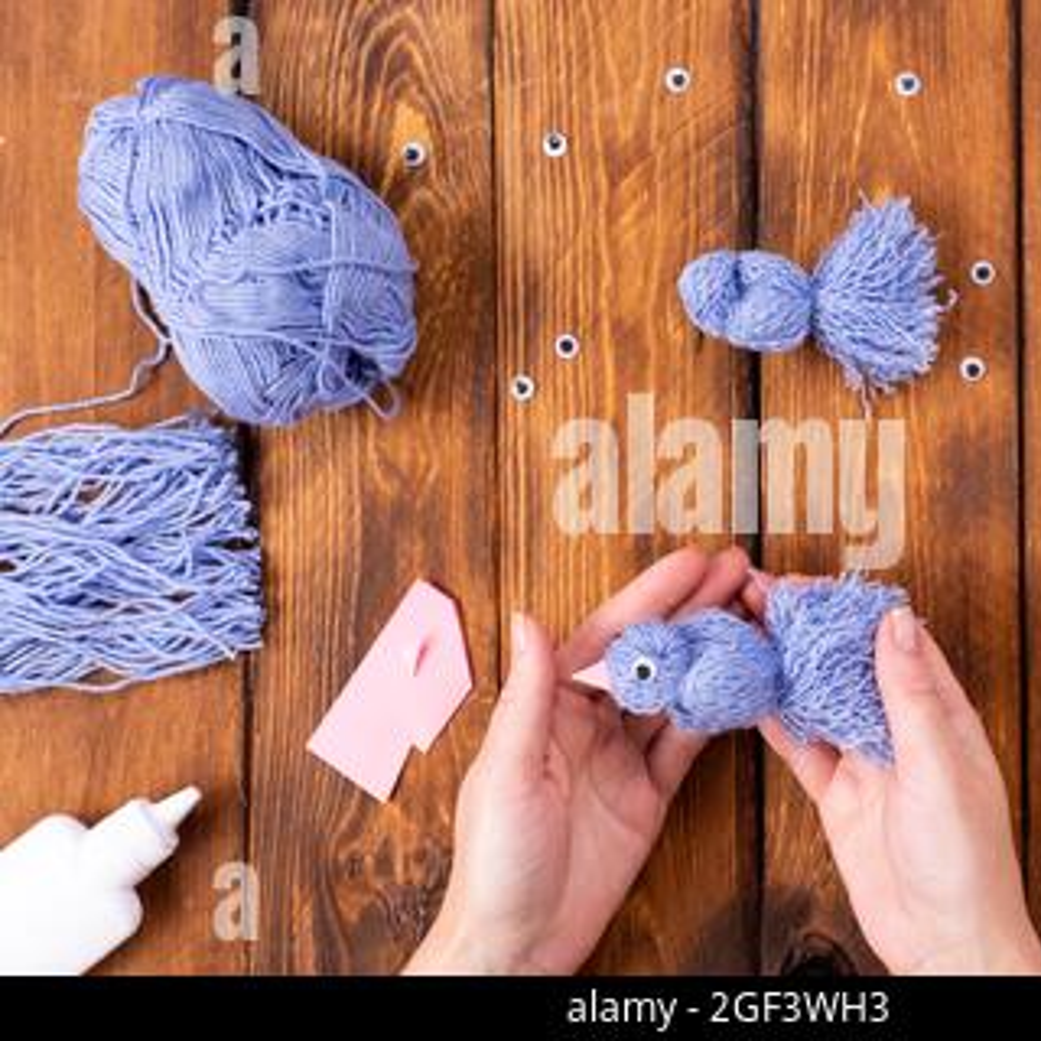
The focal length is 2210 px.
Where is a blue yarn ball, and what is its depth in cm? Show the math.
Pixel: (248, 252)
Edges: (112, 99), (375, 388)
Apparent size = sqrt((375 - 112)^2 + (388 - 99)^2) = 391 px
Physical size: about 13.2 cm
Distance from the camera = focal length * physical size / apparent size = 2210 * 13.2 / 391 = 74.6 cm
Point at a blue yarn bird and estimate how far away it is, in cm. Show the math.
Pixel: (766, 668)
Edges: (609, 675), (873, 662)
Apparent size = sqrt((873 - 609)^2 + (675 - 662)^2) = 264 px
Physical size: about 8.7 cm
Distance from the camera = focal length * physical size / apparent size = 2210 * 8.7 / 264 = 72.8 cm
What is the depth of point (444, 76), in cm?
81.0
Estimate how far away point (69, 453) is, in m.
0.799
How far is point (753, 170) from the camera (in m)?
0.806
